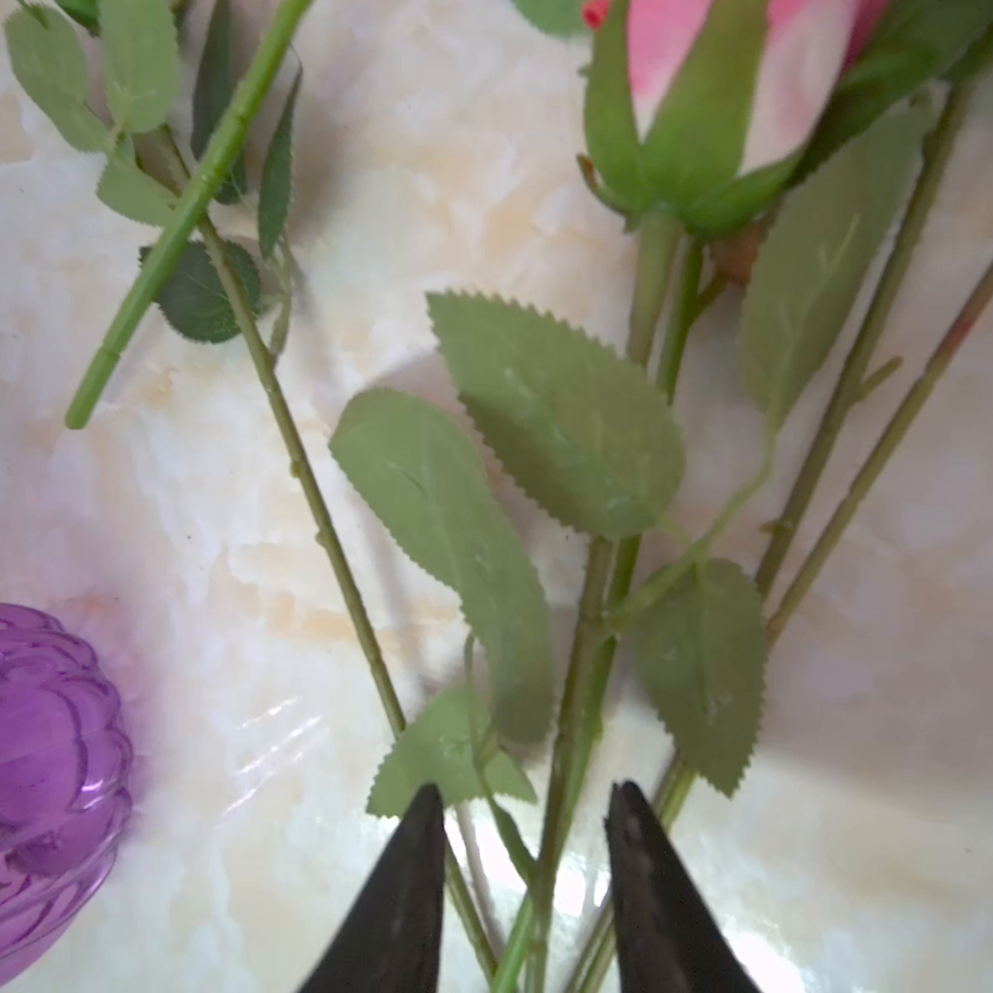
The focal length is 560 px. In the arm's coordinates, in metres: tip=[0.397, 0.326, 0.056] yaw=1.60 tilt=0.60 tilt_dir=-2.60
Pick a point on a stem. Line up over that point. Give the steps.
Stem: at (255, 84)
Going straight down, the gripper lands at: (568, 737)
Offset right in the picture ≈ -0.072 m
Offset up in the picture ≈ 0.148 m
Picture right, in the arm's axes = (cos(yaw), sin(yaw)) = (cos(1.60), sin(1.60)) = (-0.029, 1.000)
Picture up, in the arm's axes = (-sin(yaw), cos(yaw)) = (-1.000, -0.029)
Move = offset right × picture right + offset up × picture up = -0.072 × (-0.029, 1.000) + 0.148 × (-1.000, -0.029) = (-0.146, -0.076) m
Goal = tip + move = (0.397, 0.326) + (-0.146, -0.076) = (0.251, 0.250) m
Length of the move = √((-0.146)² + (-0.076)²) = 0.165 m
Lined up before moving (within 0.02 m)? 0.165 ≥ 0.02, so no
